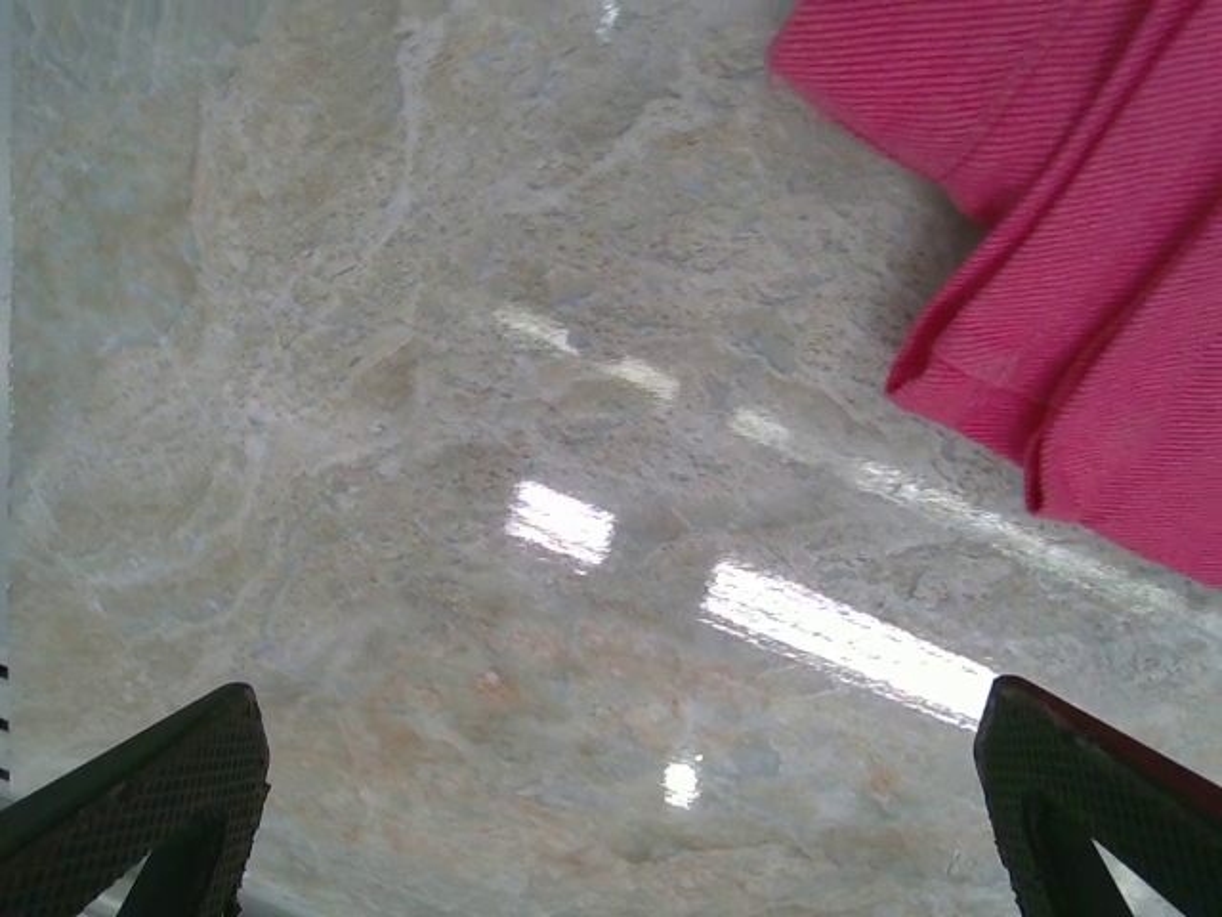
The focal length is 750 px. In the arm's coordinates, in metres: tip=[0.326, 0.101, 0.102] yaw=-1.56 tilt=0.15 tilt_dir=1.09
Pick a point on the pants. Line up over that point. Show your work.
Pants: at (1070, 287)
Spot straight below the gripper: (672, 446)
Error right in the picture ≈ 0.079 m
Error up in the picture ≈ 0.041 m
Picture right, in the arm's axes = (cos(yaw), sin(yaw)) = (cos(-1.56), sin(-1.56)) = (0.011, -1.000)
Picture up, in the arm's axes = (-sin(yaw), cos(yaw)) = (1.000, 0.011)
Move = error right · picture right + error up · picture up = 0.079 · (0.011, -1.000) + 0.041 · (1.000, 0.011) = (0.042, -0.079) m
Target = tip + move = (0.326, 0.101) + (0.042, -0.079) = (0.368, 0.022) m
Distance to move = √(0.042² + (-0.079)²) = 0.089 m
Lined up to begin with (within 0.02 m)? 0.089 ≥ 0.02, so no
